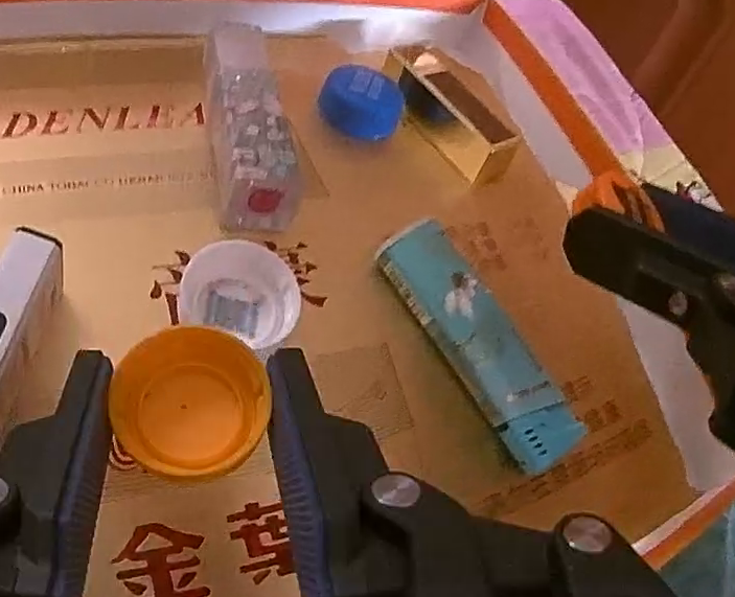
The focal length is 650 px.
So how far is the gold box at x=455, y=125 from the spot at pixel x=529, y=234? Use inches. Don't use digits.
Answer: Two inches
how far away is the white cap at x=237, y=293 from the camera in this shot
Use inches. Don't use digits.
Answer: Six inches
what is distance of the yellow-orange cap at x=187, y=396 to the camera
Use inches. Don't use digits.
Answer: Five inches
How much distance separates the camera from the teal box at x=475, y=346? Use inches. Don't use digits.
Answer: Seven inches
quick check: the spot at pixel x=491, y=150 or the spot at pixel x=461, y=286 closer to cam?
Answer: The spot at pixel x=461, y=286
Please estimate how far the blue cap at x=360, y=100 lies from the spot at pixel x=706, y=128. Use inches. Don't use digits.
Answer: Nineteen inches
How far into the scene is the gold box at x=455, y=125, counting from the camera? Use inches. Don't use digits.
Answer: Nine inches
